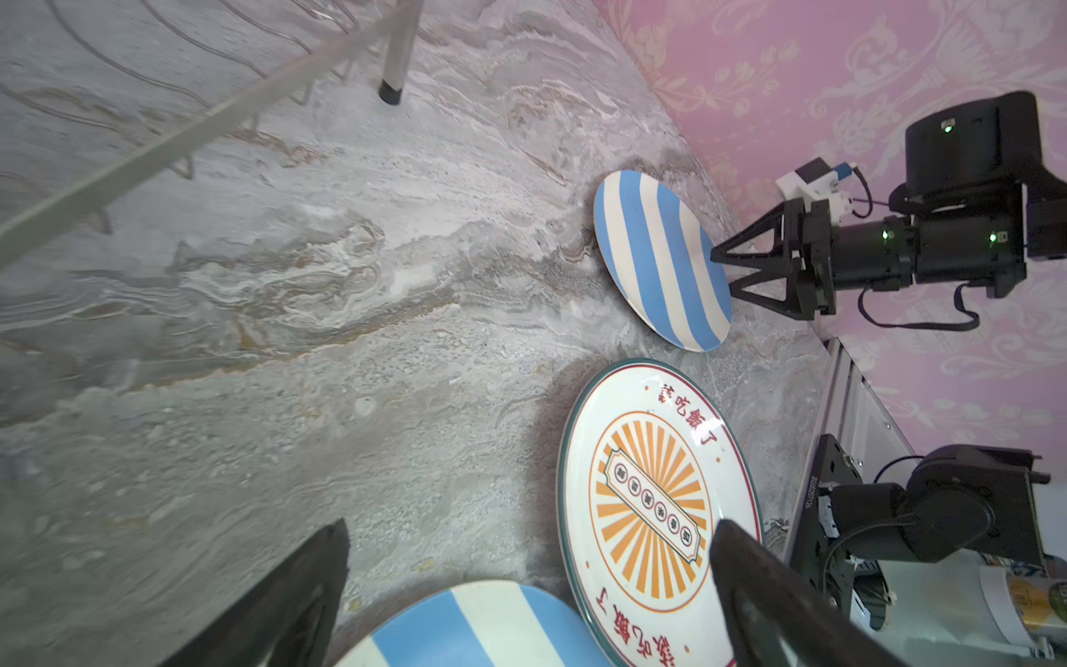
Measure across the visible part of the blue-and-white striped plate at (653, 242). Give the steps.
Physical span ≈ 20.5 cm
Edge pixels: (608, 175), (717, 346)
Span in the image = √((717 − 608)² + (346 − 175)²) = 203 px
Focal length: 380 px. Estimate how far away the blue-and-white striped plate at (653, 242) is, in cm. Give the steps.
Distance = focal length × physical span ÷ span in the image = 380 × 20.5 ÷ 203 = 38.4 cm
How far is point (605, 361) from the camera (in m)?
0.311
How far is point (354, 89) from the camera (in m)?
0.275
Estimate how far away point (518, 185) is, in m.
0.332
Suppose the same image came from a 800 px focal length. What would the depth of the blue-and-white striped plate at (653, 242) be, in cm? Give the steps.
Distance = focal length × physical span ÷ span in the image = 800 × 20.5 ÷ 203 = 80.8 cm
